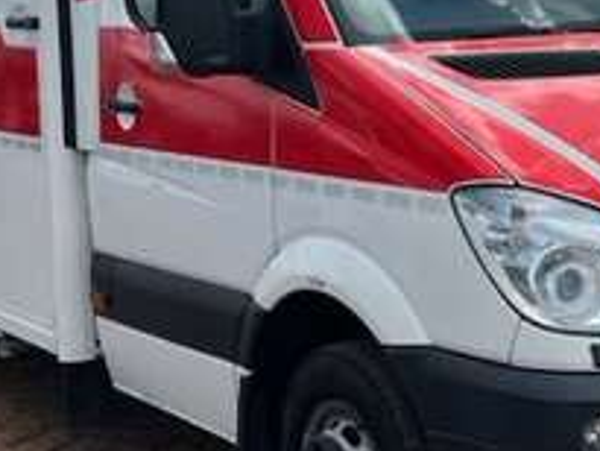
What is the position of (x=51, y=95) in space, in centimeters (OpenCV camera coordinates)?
(-81, -42, 582)

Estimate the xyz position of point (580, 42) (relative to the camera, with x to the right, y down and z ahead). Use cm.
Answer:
(74, -48, 470)

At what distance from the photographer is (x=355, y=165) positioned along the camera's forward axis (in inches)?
174

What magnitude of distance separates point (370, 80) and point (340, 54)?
0.50ft

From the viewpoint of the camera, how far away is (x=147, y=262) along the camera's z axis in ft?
18.1

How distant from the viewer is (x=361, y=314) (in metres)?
4.42

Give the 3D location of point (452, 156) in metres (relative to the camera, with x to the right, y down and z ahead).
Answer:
(0.35, -0.16, 4.12)

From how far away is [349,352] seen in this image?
456 cm

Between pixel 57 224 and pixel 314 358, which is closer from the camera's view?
pixel 314 358

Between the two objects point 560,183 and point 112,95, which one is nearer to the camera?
point 560,183

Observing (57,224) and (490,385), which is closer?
(490,385)

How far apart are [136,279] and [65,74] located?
0.73m

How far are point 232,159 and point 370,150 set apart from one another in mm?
695

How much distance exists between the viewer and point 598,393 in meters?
3.96

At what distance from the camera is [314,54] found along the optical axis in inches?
180

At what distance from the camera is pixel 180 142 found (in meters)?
5.23

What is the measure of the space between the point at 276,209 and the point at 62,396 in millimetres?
2083

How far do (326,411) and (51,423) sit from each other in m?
2.52

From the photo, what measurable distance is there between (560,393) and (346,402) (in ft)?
2.58

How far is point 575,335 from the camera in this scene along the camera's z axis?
3.98 meters

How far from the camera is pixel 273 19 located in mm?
4693
